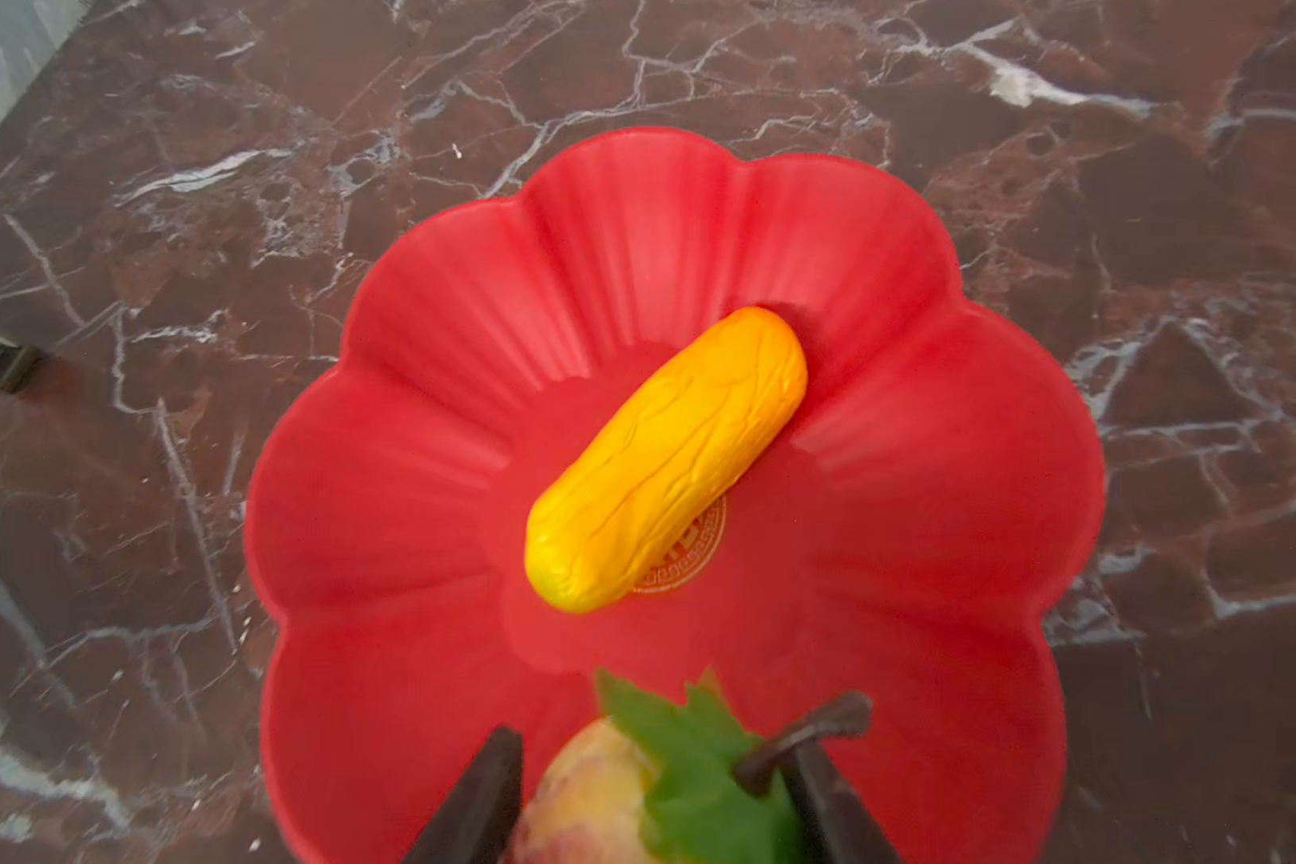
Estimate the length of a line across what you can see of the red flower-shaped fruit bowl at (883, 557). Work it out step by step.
True size ~ 25.2 cm
Opposite edges: (249, 505), (1094, 533)
Size in the image = sqrt((1094 - 249)**2 + (533 - 505)**2) = 845 px
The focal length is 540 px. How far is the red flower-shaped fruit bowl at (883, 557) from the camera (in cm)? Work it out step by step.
Distance = focal length * true size / size in the image = 540 * 25.2 / 845 = 16.1 cm
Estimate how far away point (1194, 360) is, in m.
0.194
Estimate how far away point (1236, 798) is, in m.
0.152
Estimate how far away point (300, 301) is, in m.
0.284
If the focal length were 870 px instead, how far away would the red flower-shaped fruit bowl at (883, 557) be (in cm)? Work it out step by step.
Distance = focal length * true size / size in the image = 870 * 25.2 / 845 = 25.9 cm
